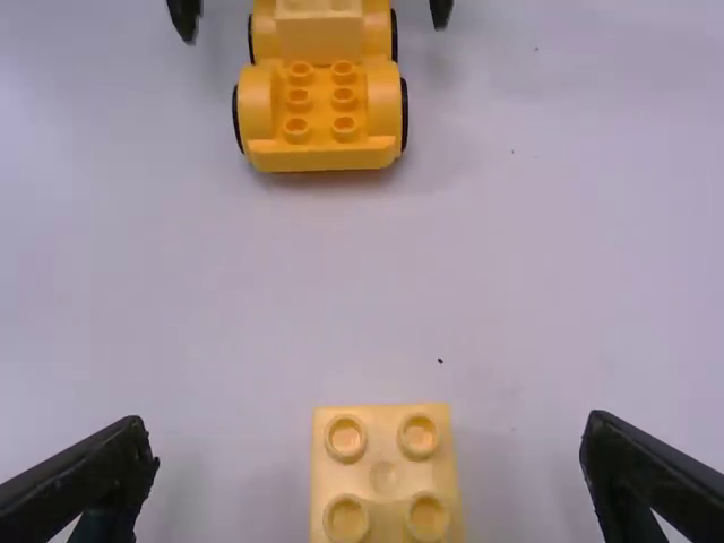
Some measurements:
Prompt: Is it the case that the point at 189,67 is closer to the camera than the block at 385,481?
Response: No.

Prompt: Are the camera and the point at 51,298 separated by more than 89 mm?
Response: Yes.

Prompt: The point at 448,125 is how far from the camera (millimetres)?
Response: Roughly 185 mm.

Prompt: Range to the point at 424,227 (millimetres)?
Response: Roughly 156 mm.

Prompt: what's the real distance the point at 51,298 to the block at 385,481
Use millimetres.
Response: Roughly 122 mm.

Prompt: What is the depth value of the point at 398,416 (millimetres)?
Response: Roughly 102 mm.

